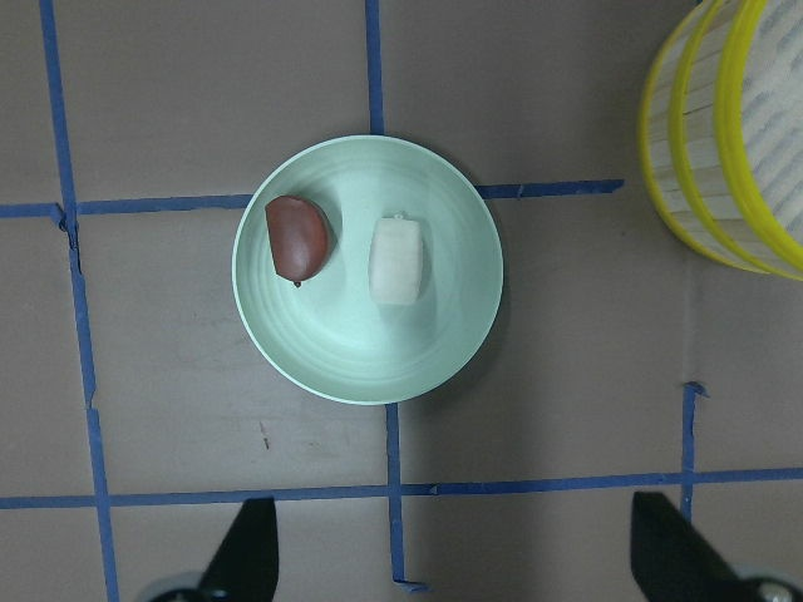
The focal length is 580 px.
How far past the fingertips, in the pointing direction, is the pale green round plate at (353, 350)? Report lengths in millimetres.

299

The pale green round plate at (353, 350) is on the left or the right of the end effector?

left

